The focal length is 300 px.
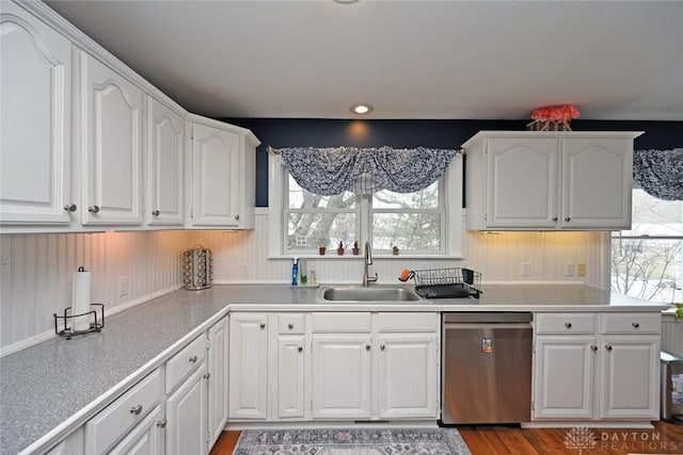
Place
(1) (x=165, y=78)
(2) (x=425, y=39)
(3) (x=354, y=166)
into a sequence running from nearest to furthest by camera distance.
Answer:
1. (2) (x=425, y=39)
2. (1) (x=165, y=78)
3. (3) (x=354, y=166)

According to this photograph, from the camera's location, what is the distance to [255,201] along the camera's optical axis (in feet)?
8.85

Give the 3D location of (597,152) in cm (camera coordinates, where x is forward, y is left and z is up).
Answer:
(232, -198, 58)

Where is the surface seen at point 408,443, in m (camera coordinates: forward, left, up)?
(1.97, -0.44, -1.42)

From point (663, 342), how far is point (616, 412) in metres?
1.10

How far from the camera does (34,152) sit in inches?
39.6

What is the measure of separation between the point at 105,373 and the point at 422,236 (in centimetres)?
239

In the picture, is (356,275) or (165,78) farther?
(356,275)

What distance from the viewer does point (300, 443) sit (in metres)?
1.97

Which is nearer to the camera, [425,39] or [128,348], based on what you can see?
[128,348]

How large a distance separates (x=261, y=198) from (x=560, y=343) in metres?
2.54

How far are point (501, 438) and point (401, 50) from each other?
2.54 metres

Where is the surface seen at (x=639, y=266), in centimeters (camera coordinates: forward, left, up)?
(274, -272, -36)

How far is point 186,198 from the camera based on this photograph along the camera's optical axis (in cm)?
208

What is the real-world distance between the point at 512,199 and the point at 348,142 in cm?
143

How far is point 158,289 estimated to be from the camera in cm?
221

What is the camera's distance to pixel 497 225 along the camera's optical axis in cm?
237

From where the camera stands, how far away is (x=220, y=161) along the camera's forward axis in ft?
7.31

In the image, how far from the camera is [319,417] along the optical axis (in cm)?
205

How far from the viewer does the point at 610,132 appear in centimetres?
228

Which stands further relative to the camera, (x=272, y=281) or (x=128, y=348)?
(x=272, y=281)

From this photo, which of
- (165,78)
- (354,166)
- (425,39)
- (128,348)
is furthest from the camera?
(354,166)

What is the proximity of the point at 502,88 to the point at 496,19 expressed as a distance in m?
0.78
